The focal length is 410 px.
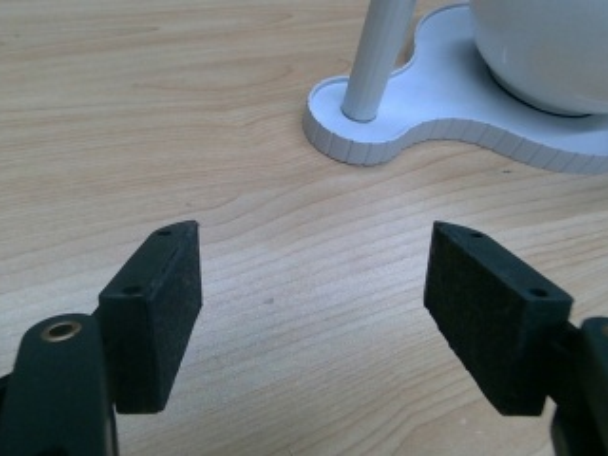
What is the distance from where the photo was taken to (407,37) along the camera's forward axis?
307 mm

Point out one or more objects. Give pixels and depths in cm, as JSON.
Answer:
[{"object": "stand", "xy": [403, 133], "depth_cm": 22.3}]

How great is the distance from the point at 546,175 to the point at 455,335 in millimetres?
194

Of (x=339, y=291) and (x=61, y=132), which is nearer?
(x=339, y=291)

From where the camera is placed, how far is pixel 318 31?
0.972 ft

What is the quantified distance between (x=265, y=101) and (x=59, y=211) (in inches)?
5.03

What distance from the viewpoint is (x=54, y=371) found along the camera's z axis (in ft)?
0.183

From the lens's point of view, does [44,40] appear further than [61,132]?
Yes

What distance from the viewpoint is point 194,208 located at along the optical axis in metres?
0.192

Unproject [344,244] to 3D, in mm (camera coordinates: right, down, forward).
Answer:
(19, 8, 195)

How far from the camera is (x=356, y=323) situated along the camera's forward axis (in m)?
0.172

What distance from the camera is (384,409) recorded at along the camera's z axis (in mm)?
155

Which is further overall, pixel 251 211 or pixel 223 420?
pixel 251 211

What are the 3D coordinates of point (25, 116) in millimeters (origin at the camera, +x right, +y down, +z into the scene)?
(-146, -58, 205)

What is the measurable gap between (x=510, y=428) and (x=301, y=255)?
10.4 cm

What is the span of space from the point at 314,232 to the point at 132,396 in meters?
0.132

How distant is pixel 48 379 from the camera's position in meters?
0.054

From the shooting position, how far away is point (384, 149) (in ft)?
0.725
